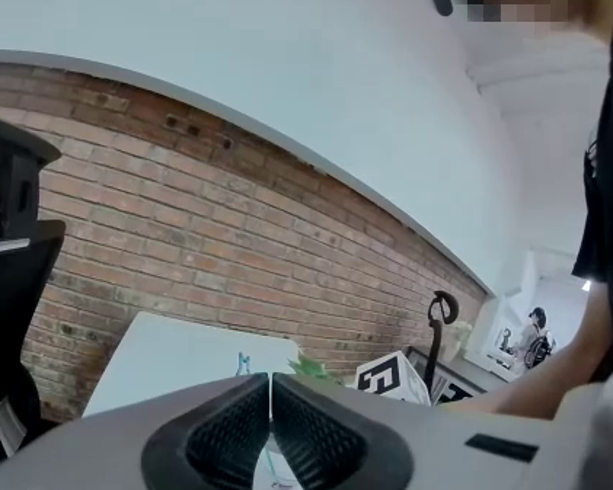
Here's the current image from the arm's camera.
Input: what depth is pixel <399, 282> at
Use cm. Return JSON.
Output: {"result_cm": 125.7}
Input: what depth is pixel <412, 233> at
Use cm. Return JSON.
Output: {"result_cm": 125.8}
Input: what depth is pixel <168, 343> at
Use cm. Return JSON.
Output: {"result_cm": 49.1}
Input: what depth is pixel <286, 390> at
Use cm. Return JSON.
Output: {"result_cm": 8.5}
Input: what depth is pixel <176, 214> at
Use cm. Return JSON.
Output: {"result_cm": 62.4}
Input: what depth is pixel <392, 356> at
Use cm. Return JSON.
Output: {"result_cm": 22.4}
